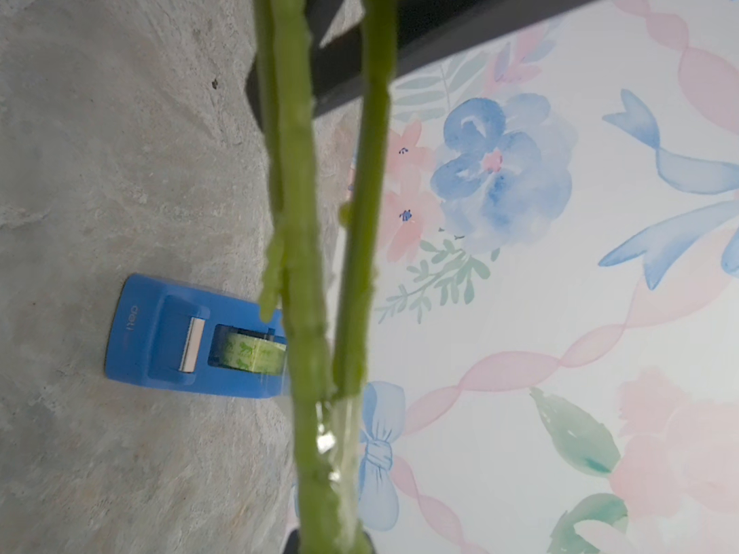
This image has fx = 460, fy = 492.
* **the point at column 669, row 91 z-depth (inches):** 17.4
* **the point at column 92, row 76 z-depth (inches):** 7.6
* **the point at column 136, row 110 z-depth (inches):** 8.6
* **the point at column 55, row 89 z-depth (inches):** 7.1
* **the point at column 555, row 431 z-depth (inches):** 17.2
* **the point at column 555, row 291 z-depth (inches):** 17.8
